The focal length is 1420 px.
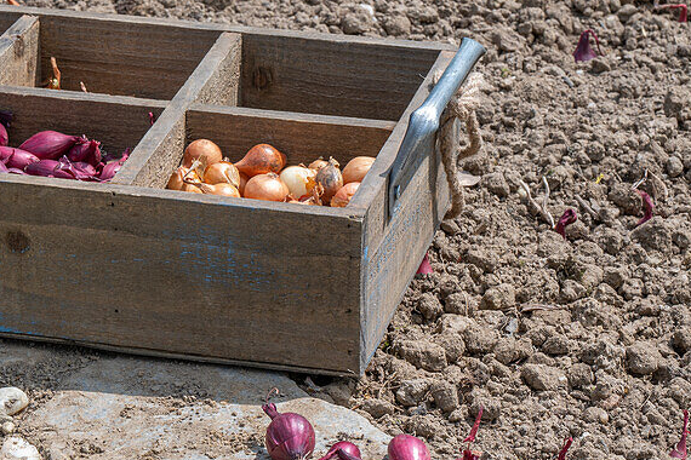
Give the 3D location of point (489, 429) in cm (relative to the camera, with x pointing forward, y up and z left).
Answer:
(331, -46, -33)

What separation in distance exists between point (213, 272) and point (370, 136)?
2.19 ft

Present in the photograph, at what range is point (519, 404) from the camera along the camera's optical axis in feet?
11.1

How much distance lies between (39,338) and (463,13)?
2419mm

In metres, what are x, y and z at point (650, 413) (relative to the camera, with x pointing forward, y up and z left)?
(3.35, -0.42, -0.70)

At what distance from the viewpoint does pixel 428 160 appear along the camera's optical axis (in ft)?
12.0

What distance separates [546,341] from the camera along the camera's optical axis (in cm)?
361

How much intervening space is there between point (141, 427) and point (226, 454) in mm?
215

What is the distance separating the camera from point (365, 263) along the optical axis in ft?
10.4

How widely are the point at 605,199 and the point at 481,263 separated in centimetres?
56

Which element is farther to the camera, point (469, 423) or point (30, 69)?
point (30, 69)

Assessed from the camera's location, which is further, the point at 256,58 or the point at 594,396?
the point at 256,58

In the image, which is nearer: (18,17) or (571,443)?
(571,443)

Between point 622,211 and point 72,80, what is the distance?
5.44ft

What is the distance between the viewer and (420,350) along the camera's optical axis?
351 cm

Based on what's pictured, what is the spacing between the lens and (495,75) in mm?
4894

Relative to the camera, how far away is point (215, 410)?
127 inches

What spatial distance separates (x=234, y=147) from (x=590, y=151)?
126 centimetres

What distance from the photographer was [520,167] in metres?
4.37

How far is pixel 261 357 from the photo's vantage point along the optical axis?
3.31 m

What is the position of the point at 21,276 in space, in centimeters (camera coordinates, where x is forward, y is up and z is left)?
(328, -11, 76)
